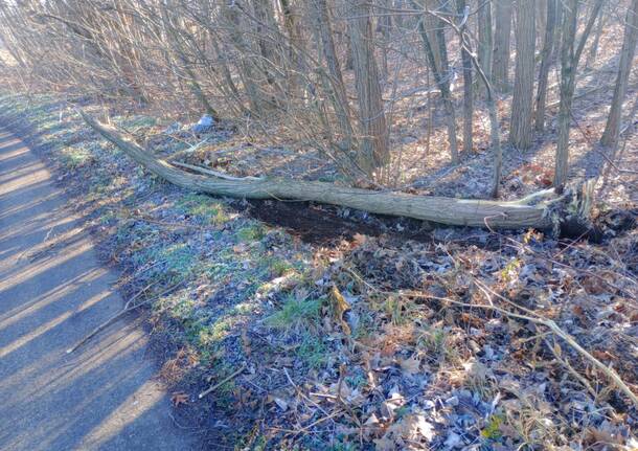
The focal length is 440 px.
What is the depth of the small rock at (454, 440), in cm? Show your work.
Opposite edges: (443, 442), (462, 442)
Actual span ≈ 12.6 cm
Span in the image = 462 − 443 = 19 px
Depth = focal length × actual span ÷ span in the image = 440 × 12.6 ÷ 19 = 291.8 cm
